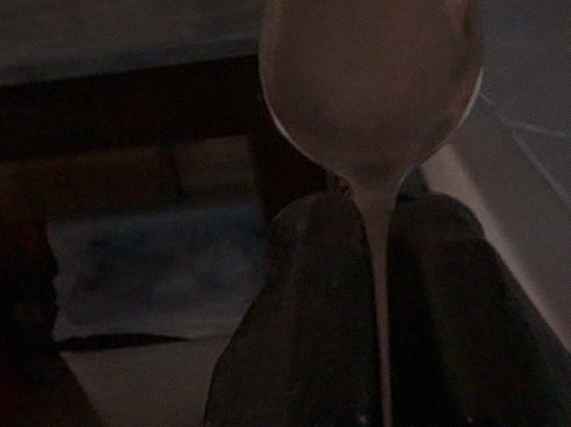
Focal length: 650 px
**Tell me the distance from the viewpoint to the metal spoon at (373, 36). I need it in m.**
0.111

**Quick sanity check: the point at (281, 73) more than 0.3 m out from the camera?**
No

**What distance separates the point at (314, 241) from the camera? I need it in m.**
0.086

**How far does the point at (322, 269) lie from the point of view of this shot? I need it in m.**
0.076

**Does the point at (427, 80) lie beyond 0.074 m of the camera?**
Yes

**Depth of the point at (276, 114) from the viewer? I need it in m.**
0.119

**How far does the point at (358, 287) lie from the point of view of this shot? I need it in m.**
0.072

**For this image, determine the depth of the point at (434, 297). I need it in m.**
0.069

